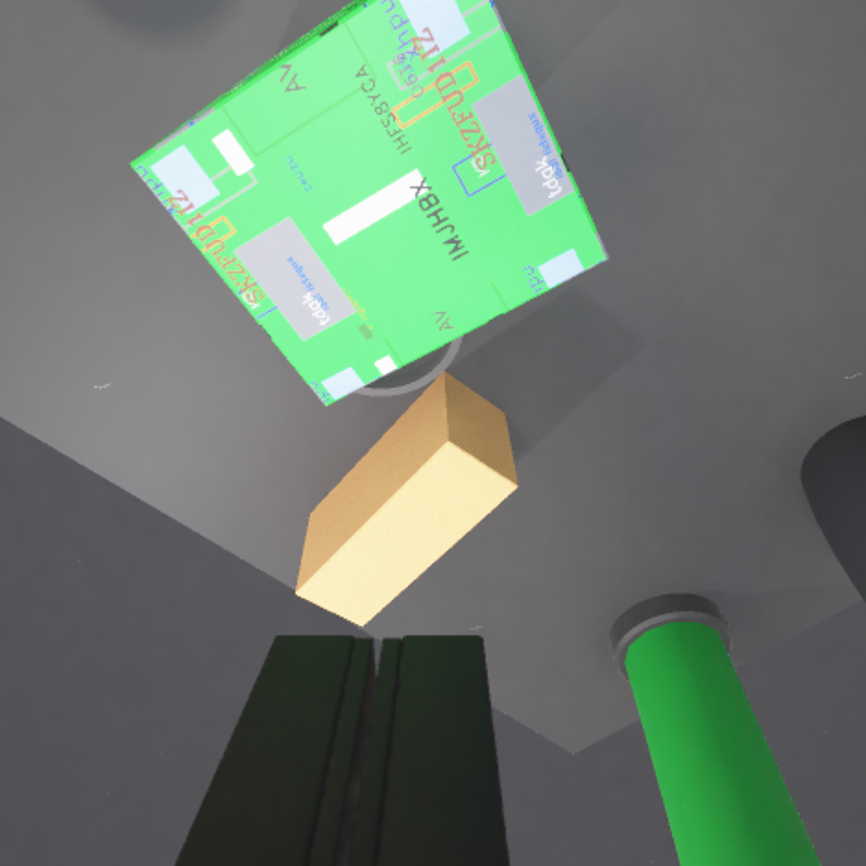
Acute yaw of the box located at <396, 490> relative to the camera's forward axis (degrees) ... 40
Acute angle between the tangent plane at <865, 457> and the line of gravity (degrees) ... 6
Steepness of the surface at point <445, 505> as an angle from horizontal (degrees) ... 0
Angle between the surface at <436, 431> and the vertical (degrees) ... 0
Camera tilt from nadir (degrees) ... 35
